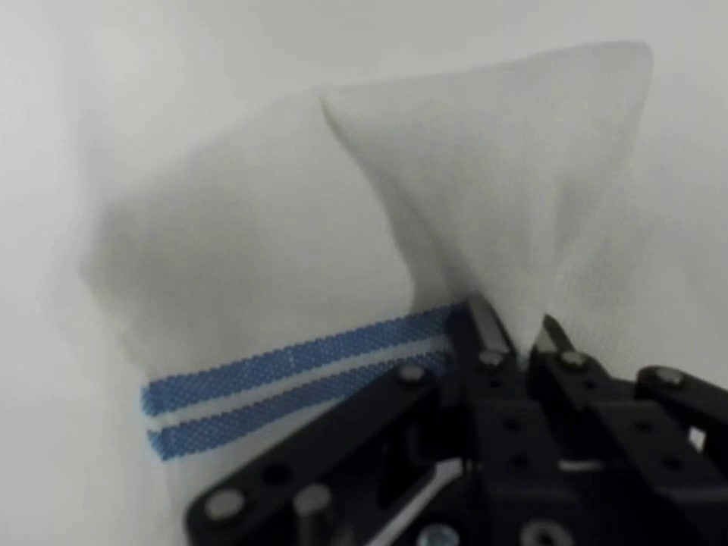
Operator: How far away from the viewer does the spot at pixel <578, 300> sit? Measure in millimetres. Roughly is fine. Just the number.
Robot: 167
Operator: How far does the camera sit from the spot at pixel <174, 378>? Measure in millimetres. Roughly is fine. Just the number.
Robot: 163
Operator: i need the depth for the spot at pixel <462, 275>
Measure in millimetres. Roughly is fine. Just the number.
Robot: 157
Operator: I'd like the distance from the camera to the spot at pixel <440, 325>. Measure in millimetres. Roughly is fine. Just the number.
Robot: 163
Operator: The spot at pixel <168, 176> — depth? Measure in millimetres. Roughly is fine. Just the number.
Robot: 160
Operator: Estimate the distance between the camera and the spot at pixel <76, 214>. Measure in millimetres. Roughly is fine. Just the number.
Robot: 161
Operator: Could you estimate how far the spot at pixel <238, 100> is from the camera? Measure in millimetres. Roughly is fine. Just the number.
Robot: 160
